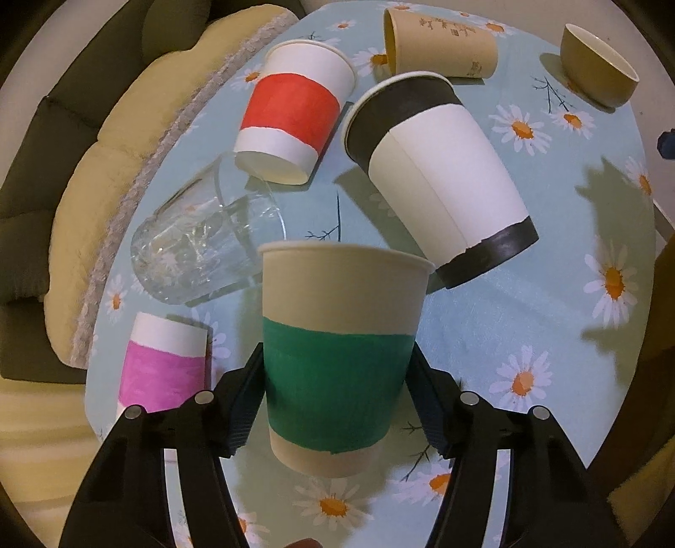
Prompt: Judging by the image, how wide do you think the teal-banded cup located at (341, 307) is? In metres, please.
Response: 0.06 m.

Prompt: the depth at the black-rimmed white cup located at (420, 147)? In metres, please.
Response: 0.09 m.

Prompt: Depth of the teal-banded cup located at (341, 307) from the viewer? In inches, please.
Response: 3 in.

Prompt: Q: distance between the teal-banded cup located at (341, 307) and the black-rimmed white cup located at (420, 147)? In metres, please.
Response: 0.07 m.

